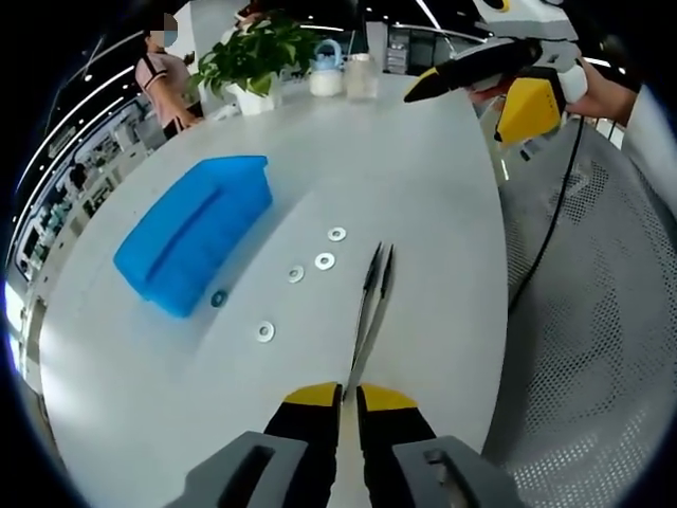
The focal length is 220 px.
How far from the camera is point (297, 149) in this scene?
0.298 m

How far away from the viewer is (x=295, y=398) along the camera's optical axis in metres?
0.082

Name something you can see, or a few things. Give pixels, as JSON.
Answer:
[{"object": "little jug", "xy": [326, 77]}, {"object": "clear glass jar", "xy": [362, 77]}]

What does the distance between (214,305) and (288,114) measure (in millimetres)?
497

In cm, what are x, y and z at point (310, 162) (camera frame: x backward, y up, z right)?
(-27.0, 14.8, -5.4)

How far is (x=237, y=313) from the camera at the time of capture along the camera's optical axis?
0.509 ft

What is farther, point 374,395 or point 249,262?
point 249,262

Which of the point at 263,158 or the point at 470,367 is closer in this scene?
the point at 470,367

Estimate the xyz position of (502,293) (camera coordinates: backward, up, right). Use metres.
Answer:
(-0.151, -0.017, 0.124)

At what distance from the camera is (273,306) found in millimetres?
158

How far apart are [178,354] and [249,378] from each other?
7.5cm

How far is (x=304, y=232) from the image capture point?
197mm

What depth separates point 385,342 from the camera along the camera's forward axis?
0.139 meters

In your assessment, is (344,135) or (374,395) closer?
(374,395)

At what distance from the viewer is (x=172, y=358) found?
0.438 feet

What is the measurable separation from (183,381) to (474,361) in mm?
217

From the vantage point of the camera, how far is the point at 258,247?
191 millimetres

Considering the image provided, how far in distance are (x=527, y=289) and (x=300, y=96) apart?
801 mm
